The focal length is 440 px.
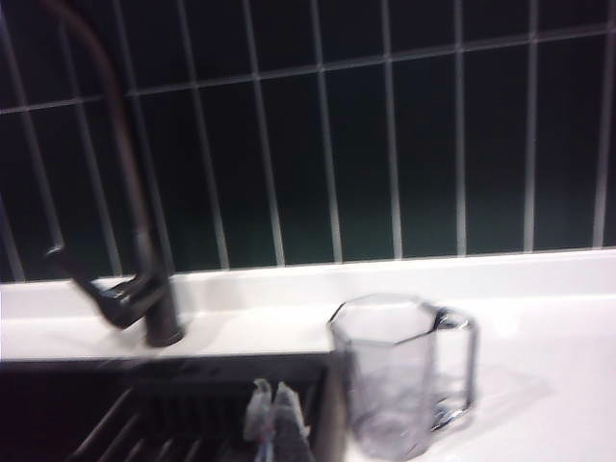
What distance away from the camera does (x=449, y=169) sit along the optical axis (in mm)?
523

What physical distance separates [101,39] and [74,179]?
22.3 cm

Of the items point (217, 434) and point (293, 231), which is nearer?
point (217, 434)

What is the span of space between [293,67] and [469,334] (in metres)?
0.363

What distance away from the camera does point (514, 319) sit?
50.1cm

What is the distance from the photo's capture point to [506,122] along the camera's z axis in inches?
19.70

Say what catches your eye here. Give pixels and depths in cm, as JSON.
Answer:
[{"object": "mug", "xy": [395, 376], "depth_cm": 29.6}]

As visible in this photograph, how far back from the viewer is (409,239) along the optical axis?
21.74 inches

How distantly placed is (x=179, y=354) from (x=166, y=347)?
0.029 metres

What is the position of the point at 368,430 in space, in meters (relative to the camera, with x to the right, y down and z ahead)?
(0.040, 0.147, 0.322)

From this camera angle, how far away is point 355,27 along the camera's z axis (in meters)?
0.495

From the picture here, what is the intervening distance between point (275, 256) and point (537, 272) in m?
0.324

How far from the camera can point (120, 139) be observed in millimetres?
481

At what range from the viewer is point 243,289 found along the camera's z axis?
589 millimetres

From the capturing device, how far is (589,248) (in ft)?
1.722

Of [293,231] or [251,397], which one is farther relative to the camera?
[293,231]

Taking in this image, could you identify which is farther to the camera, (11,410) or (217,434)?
(11,410)

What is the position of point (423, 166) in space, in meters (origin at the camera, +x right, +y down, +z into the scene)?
(0.132, -0.075, 0.526)
